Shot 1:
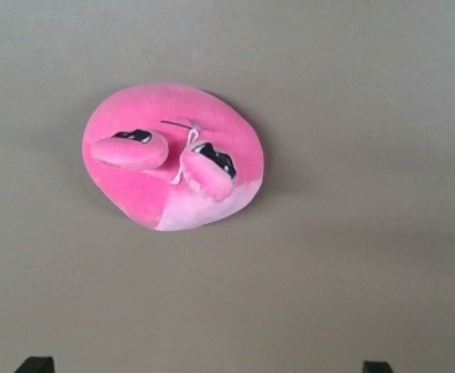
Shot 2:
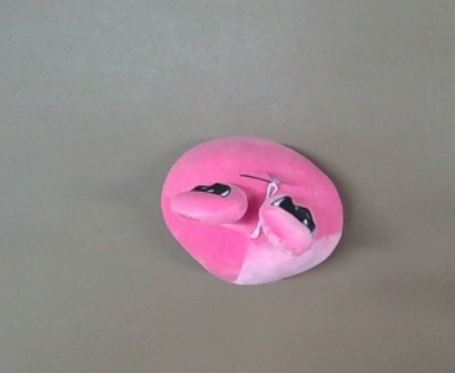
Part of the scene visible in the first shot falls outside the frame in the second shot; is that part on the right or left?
Right.
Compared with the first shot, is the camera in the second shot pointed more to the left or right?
Left.
